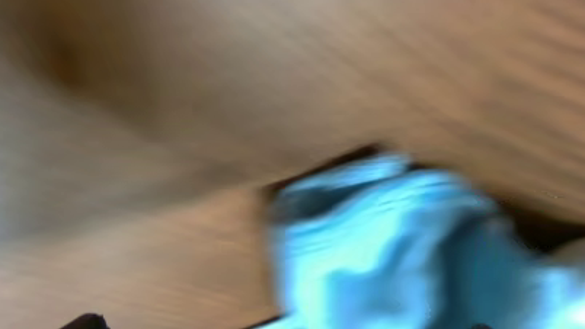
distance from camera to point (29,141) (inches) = 4.4
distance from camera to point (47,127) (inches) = 4.4
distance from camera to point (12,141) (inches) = 4.4
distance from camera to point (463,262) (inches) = 6.7
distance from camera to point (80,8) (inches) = 4.0
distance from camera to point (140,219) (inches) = 5.3
